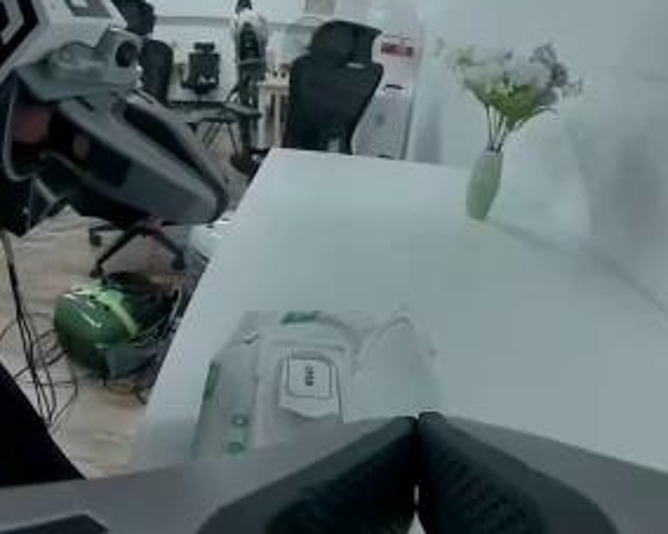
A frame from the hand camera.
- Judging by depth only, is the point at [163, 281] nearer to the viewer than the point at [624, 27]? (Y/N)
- N
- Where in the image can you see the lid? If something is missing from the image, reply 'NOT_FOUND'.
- [297, 384]
